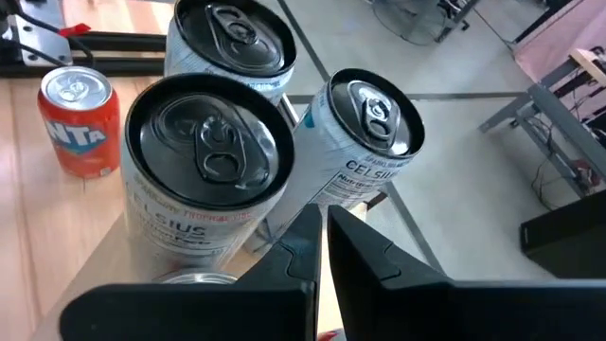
- the silver cans at (213,162) ↔ the point at (17,259) distance: 33.1cm.
- depth of the point at (132,63): 45.2cm.
- the silver cans at (213,162) z-depth: 9.3cm.
